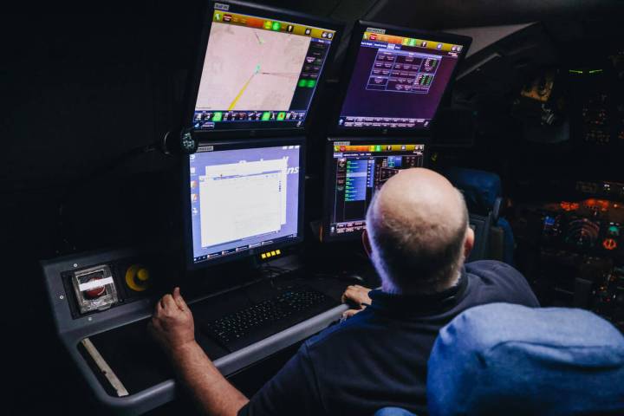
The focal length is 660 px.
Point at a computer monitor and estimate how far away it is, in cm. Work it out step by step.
Pixel: (395, 79)
Opposite edges: (334, 126), (461, 35)
Apparent size = sqrt((461 - 334)**2 + (126 - 35)**2) = 156 px
True size ~ 49.7 cm
Distance from the camera = focal length * true size / apparent size = 660 * 49.7 / 156 = 210.3 cm
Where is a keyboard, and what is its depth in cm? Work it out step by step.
Pixel: (268, 316)
Opposite edges: (211, 335), (328, 297)
Apparent size = sqrt((328 - 211)**2 + (335 - 297)**2) = 123 px
True size ~ 34.4 cm
Distance from the camera = focal length * true size / apparent size = 660 * 34.4 / 123 = 184.6 cm
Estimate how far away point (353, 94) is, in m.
2.08
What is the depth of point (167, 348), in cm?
165.9
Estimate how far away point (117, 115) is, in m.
1.97
